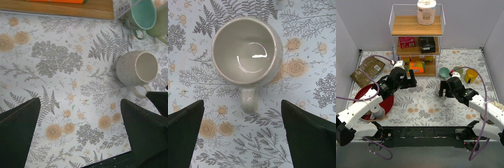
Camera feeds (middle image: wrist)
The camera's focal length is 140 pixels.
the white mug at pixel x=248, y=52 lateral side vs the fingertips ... right
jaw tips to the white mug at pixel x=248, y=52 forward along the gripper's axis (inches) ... 4.7
